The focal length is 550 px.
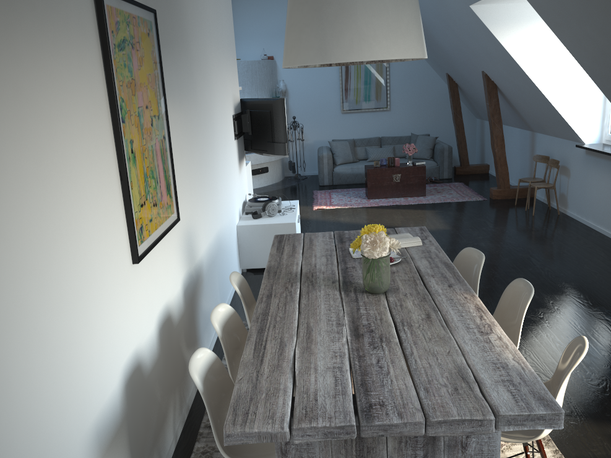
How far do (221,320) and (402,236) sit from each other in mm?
1564

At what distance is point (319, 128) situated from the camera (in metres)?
11.1

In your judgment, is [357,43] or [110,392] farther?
[357,43]

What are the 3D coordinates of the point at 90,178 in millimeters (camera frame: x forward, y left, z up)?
(2090, 821, 193)

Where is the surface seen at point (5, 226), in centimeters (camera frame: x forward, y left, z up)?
(151, 83, 1)

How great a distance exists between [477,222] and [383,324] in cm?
491

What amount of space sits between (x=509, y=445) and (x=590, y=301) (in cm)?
218

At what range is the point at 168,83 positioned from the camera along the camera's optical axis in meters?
3.27

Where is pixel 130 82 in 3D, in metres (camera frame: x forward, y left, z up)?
(2.51, 0.80, 0.67)

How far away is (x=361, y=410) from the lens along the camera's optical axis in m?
1.89

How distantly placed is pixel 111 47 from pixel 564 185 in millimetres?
6461

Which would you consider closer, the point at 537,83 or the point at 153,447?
the point at 153,447

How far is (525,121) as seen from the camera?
804 cm

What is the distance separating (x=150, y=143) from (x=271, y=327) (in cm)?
111

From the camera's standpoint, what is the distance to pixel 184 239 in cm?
347

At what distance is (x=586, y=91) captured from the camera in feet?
21.0

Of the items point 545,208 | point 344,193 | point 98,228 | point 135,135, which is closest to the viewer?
point 98,228

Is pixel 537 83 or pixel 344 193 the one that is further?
pixel 344 193

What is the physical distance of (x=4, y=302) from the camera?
149 cm

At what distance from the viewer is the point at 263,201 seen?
605cm

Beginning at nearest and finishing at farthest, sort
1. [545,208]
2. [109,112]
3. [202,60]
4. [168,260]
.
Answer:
[109,112] → [168,260] → [202,60] → [545,208]

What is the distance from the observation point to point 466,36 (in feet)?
23.6

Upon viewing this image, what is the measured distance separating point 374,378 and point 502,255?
162 inches
